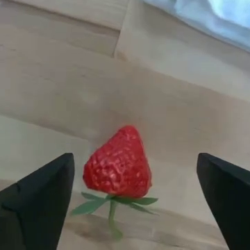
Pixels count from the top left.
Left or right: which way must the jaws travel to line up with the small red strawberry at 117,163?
left

